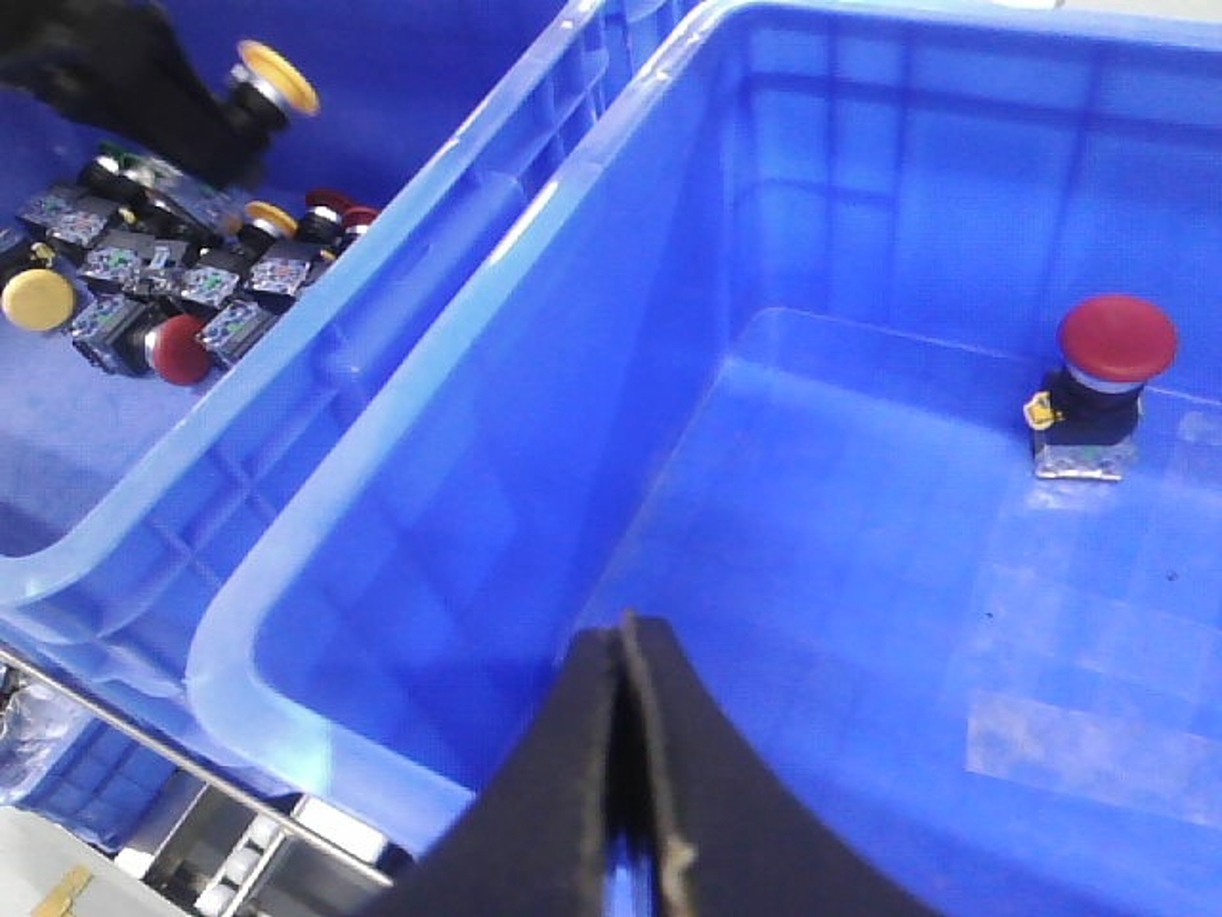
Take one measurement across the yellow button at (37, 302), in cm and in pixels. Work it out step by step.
Actual span: about 3.4 cm
Opposite edges: (37, 270), (37, 329)
Span in pixels = 329 - 270 = 59 px
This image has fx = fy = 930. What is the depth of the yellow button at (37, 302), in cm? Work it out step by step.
Depth = focal length * actual span / span in pixels = 930 * 3.4 / 59 = 53.6 cm
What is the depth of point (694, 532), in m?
0.388
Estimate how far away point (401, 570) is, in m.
0.252
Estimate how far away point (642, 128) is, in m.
0.312
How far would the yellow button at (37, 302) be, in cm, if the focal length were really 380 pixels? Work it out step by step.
Depth = focal length * actual span / span in pixels = 380 * 3.4 / 59 = 21.9 cm
